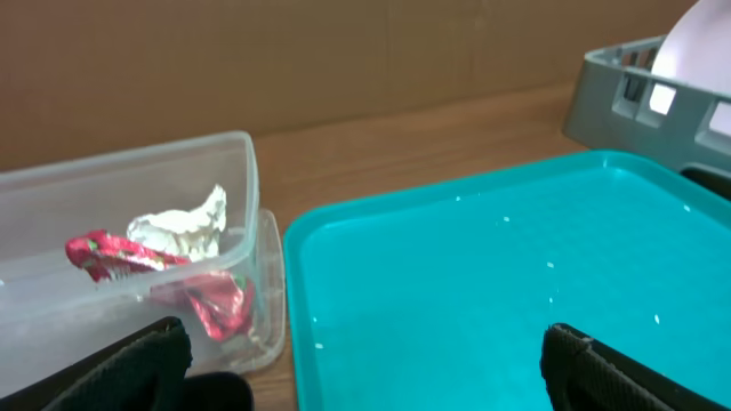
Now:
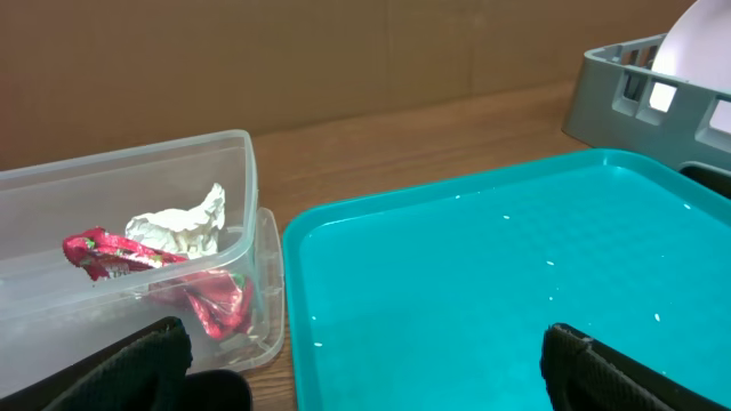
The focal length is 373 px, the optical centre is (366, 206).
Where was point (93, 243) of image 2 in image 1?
[95, 245]
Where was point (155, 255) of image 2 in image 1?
[157, 256]
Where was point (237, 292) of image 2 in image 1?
[238, 294]
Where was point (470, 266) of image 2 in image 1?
[470, 268]
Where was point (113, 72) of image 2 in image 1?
[115, 74]
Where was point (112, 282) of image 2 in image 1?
[114, 284]
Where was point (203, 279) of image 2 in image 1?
[205, 281]
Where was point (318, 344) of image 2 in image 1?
[319, 345]
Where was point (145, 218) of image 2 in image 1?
[147, 220]
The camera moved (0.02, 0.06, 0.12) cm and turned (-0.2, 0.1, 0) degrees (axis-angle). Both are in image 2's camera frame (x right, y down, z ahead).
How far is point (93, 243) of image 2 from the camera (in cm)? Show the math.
In image 1: (95, 245)
Lens distortion: small
Without the rotation = (95, 245) rotated by (0.2, -0.1, 0) degrees = (94, 244)
Parallax in x = 94 - 93 = 1 px, too small to triangulate
Depth by eye: about 25.6 cm
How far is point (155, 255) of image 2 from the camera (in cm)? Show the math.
In image 1: (157, 256)
Lens distortion: small
Without the rotation = (157, 256) rotated by (0.2, -0.1, 0) degrees = (156, 255)
Parallax in x = 156 - 155 = 1 px, too small to triangulate
Depth by eye: about 27.0 cm
